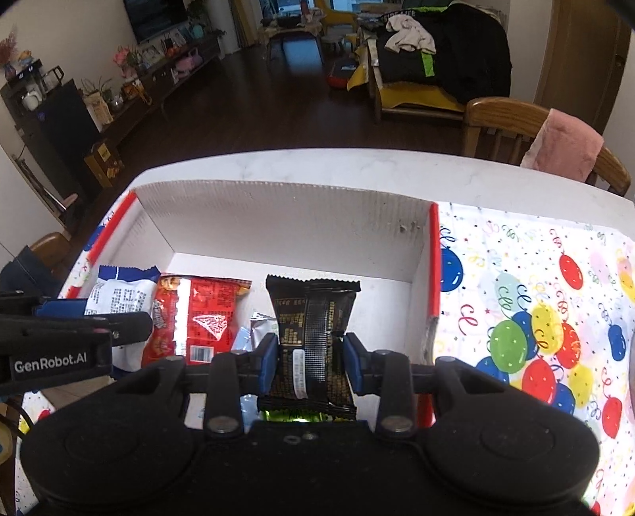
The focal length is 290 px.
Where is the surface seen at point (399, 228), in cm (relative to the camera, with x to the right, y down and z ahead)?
(6.9, -3.2, 22.1)

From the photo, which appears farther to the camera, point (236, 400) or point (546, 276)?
point (546, 276)

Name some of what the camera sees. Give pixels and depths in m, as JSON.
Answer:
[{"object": "worktop", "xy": [357, 170], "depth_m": 0.380}]

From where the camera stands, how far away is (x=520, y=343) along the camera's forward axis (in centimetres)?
22.6

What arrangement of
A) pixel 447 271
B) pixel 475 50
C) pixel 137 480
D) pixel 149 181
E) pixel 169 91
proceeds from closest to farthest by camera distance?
pixel 137 480 → pixel 447 271 → pixel 149 181 → pixel 475 50 → pixel 169 91

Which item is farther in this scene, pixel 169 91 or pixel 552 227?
pixel 169 91

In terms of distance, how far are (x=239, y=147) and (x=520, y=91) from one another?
76.51 inches

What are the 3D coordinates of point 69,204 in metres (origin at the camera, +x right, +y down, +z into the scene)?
(-1.801, -0.491, 1.620)

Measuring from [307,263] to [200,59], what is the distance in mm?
3899

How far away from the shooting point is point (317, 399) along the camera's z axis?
131mm

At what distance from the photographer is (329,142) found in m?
1.653

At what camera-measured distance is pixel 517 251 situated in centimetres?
28.0

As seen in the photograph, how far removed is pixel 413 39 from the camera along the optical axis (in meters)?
1.147

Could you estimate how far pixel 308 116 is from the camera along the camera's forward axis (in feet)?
6.139

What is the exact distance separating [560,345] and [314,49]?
3867 millimetres

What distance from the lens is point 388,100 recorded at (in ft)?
5.092

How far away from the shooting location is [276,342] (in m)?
0.132

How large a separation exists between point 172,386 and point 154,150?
7.965ft
